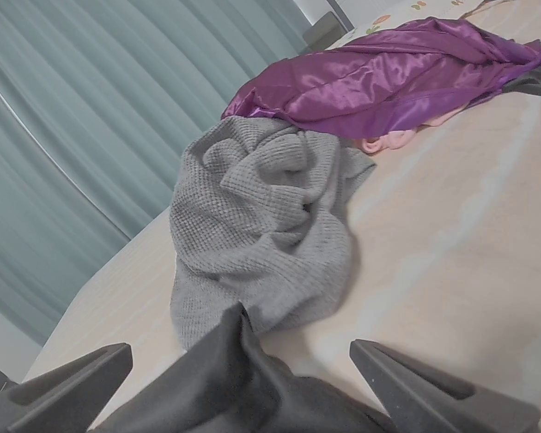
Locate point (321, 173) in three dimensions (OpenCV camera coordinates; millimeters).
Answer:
(40, -33, 185)

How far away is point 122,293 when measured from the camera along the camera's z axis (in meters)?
0.441

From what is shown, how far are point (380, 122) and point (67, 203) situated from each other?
1711 millimetres

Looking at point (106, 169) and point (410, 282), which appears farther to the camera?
point (106, 169)

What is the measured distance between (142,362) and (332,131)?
0.299 meters

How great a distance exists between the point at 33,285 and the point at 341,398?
232.9cm

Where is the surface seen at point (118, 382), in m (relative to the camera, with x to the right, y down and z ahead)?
(-0.057, 0.064, 0.068)

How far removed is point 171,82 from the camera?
115.8 centimetres

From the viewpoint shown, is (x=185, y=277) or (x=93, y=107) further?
(x=93, y=107)

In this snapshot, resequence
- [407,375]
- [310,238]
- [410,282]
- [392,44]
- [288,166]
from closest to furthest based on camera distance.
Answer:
1. [407,375]
2. [410,282]
3. [310,238]
4. [288,166]
5. [392,44]

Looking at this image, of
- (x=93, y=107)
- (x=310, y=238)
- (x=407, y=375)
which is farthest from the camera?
(x=93, y=107)

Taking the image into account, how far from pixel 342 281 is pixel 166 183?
1.392 m

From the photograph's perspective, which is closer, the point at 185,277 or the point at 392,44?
the point at 185,277

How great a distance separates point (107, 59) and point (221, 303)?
1.526m

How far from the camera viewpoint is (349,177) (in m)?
0.215

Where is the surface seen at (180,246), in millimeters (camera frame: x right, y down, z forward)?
(-62, 21, 159)

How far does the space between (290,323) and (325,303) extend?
0.082 feet

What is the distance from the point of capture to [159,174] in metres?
1.305

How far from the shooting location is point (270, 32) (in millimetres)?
1225

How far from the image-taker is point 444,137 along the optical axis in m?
0.190

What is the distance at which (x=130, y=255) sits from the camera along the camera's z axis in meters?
0.732

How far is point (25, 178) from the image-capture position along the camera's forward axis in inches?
42.21

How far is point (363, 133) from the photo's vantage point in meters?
0.231
